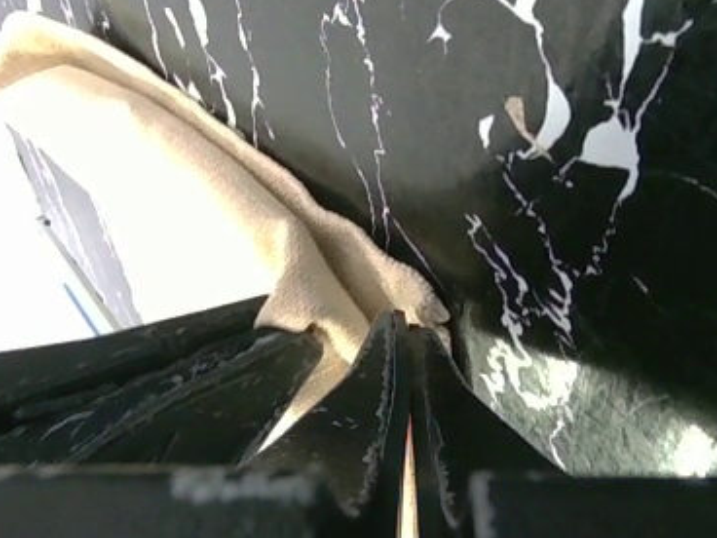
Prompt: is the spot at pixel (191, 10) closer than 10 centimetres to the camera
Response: no

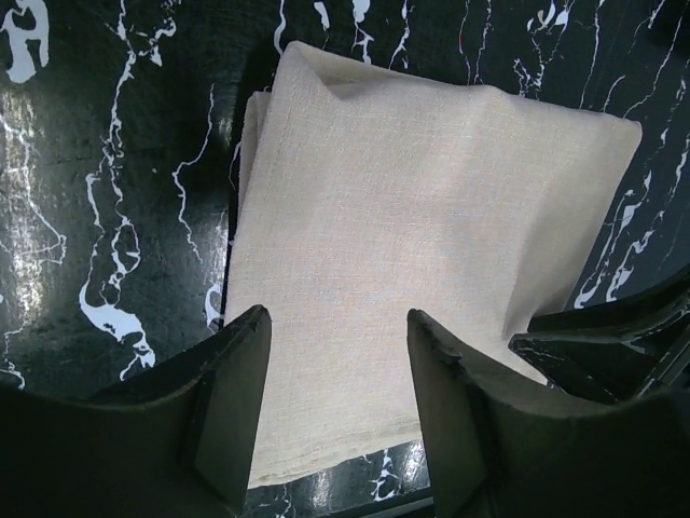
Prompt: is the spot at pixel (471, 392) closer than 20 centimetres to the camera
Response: yes

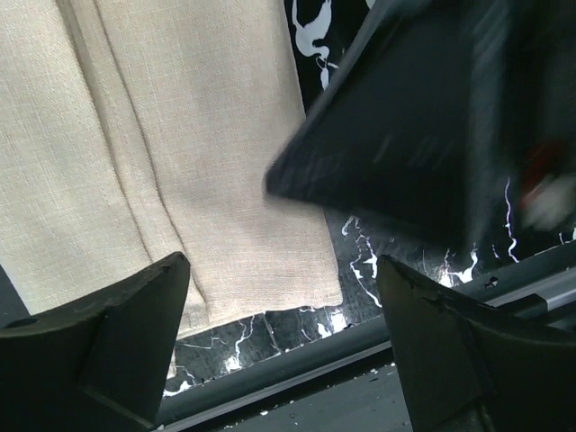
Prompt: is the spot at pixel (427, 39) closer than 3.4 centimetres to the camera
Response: no

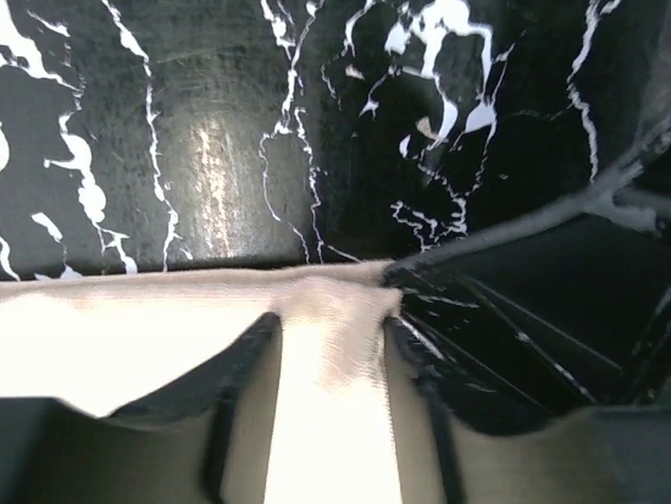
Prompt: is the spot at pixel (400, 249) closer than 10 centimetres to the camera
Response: no

